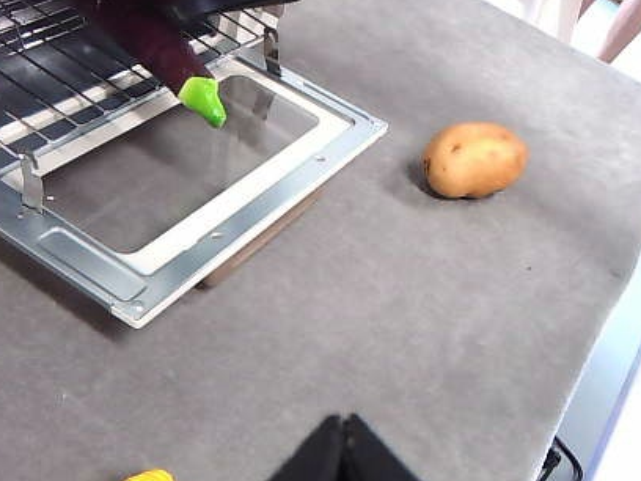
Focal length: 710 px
What's the spatial distance between the spot at (487, 82) and the spot at (547, 434)?
A) 5.9 in B) 17.2 in C) 3.4 in D) 10.1 in
B)

Does the spot at (164, 186) appear deeper in the image than the spot at (505, 192)?
A) Yes B) No
B)

How far do you reckon the spot at (49, 80) is from the spot at (528, 80)?
A) 19.8 in B) 12.4 in
A)

Would you say the spot at (528, 80) is behind the spot at (547, 434), depth-wise, from the camera's view?
A) No B) Yes
B)

Need depth of the spot at (296, 246) from the camera.
A) 20.9 in B) 157.2 in C) 40.9 in D) 80.2 in
A)

What's the 3D distance the spot at (505, 192) to the spot at (296, 246)?
A) 4.8 in B) 1.5 in C) 8.6 in D) 2.6 in
C)

